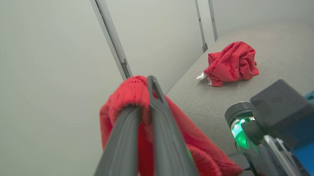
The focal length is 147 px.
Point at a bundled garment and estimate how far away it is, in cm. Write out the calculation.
Pixel: (231, 63)
Opposite edges: (222, 50), (230, 82)
Span in pixels = sqrt((230 - 222)**2 + (82 - 50)**2) = 33 px
Real span ~ 11.2 cm
Distance from the camera = focal length * real span / span in pixels = 147 * 11.2 / 33 = 49.9 cm
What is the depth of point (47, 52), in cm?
52.5
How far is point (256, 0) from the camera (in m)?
1.120
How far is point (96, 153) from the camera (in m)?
0.663
